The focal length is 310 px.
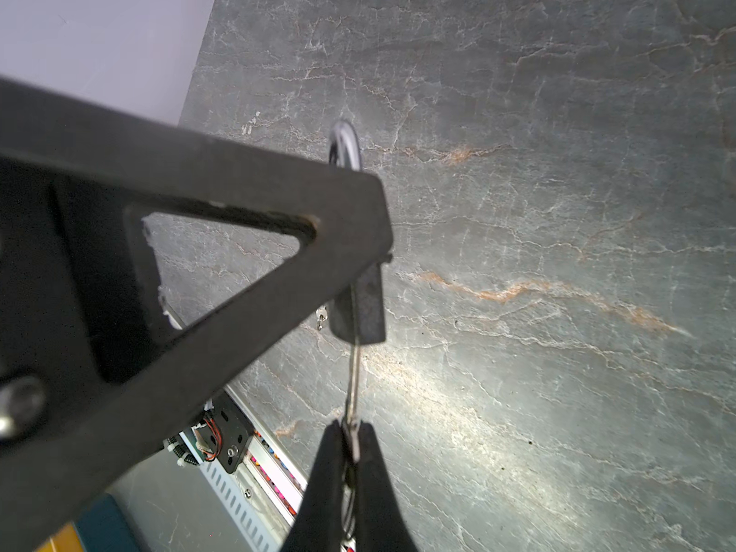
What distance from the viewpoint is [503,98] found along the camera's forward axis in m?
0.25

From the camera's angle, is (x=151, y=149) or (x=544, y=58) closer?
(x=151, y=149)

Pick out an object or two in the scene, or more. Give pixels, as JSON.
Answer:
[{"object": "key", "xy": [353, 377]}]

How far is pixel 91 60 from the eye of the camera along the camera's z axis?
36.9 centimetres

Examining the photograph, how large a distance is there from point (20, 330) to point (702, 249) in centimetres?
30.1

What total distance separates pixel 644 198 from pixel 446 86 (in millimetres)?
164

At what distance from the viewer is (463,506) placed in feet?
0.88

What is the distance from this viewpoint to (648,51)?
0.696 feet

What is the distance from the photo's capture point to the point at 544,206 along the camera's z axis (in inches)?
9.42

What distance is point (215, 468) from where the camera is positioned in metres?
0.41

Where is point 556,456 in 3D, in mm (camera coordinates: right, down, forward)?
(135, 122, 239)

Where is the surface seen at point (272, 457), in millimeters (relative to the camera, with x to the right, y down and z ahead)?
(-114, 201, 365)

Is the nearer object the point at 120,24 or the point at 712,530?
the point at 712,530

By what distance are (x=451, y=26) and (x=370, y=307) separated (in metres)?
0.30

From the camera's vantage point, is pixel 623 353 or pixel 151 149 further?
pixel 623 353

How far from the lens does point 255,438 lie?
37.8 cm

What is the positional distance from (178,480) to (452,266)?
489 millimetres

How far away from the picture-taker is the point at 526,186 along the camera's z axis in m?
0.24
